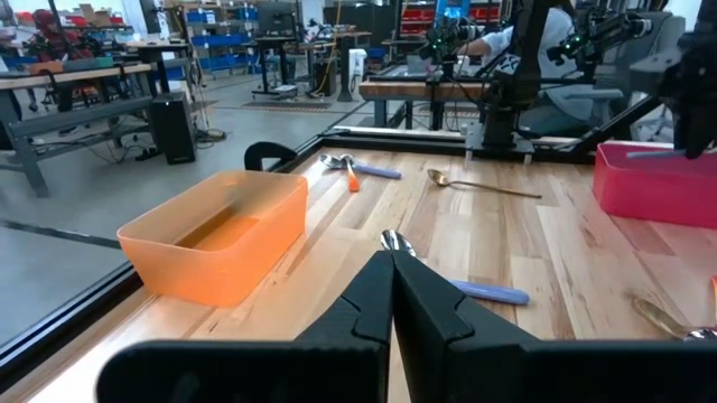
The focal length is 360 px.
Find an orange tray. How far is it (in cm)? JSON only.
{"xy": [242, 203], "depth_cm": 49.2}
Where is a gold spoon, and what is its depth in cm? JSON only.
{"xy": [437, 175], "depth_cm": 60.1}
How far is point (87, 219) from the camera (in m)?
2.397
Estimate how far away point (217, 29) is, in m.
4.713
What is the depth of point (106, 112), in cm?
321.7
